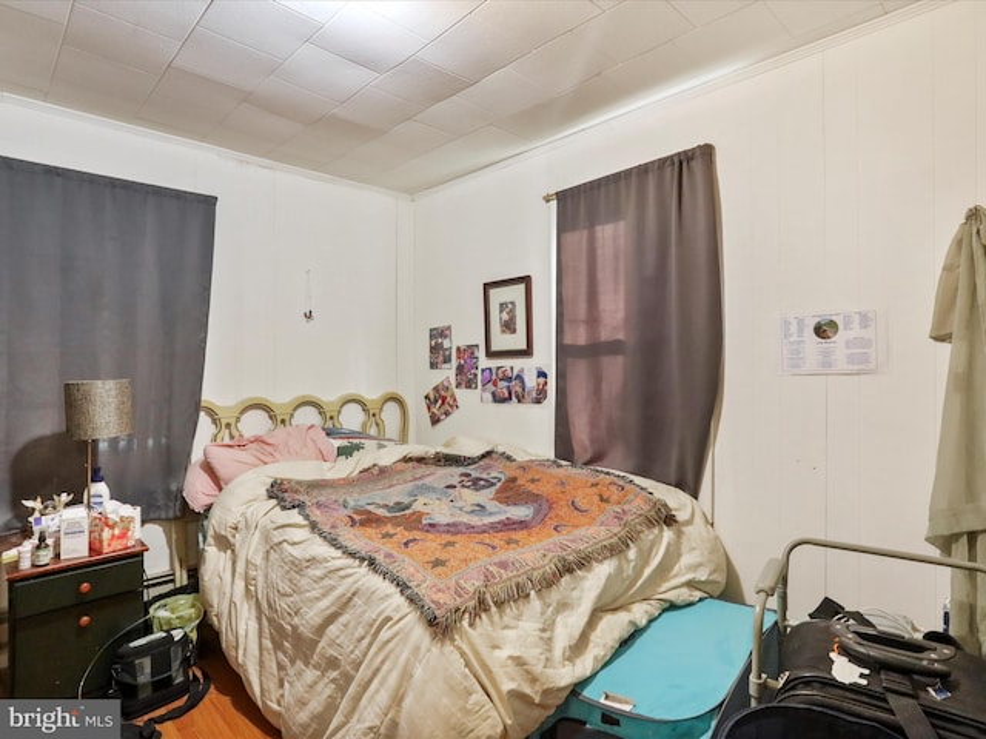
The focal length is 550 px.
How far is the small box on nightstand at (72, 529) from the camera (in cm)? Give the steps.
Opposite edges: (74, 505), (74, 559)
Real size ~ 21.0 cm
Size in the image = 559 - 505 = 54 px
Distance from the camera = focal length * real size / size in the image = 550 * 21.0 / 54 = 213.9 cm
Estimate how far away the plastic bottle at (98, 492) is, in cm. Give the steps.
Opposite edges: (99, 466), (98, 512)
Real size ~ 19.5 cm
Size in the image = sqrt((99 - 98)**2 + (512 - 466)**2) = 46 px
Distance from the camera = focal length * real size / size in the image = 550 * 19.5 / 46 = 233.2 cm
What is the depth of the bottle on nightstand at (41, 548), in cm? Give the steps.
Opposite edges: (44, 530), (35, 567)
Real size ~ 14.4 cm
Size in the image = sqrt((44 - 35)**2 + (567 - 530)**2) = 38 px
Distance from the camera = focal length * real size / size in the image = 550 * 14.4 / 38 = 208.4 cm
